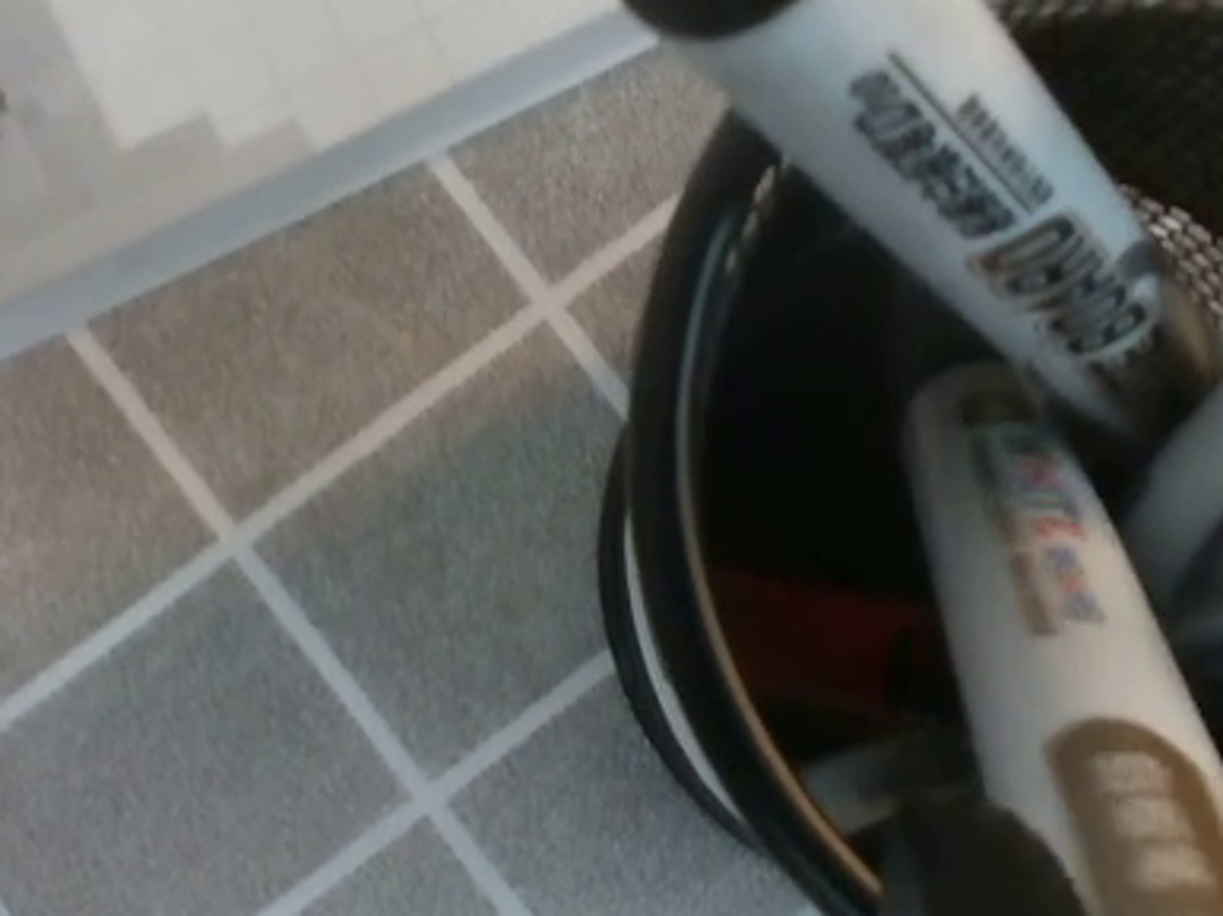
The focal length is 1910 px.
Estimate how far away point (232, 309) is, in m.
0.236
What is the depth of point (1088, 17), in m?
0.160
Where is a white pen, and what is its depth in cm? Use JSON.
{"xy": [1110, 778], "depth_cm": 12.9}
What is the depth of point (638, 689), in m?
0.223
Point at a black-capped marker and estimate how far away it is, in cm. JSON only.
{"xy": [888, 49], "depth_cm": 11.3}
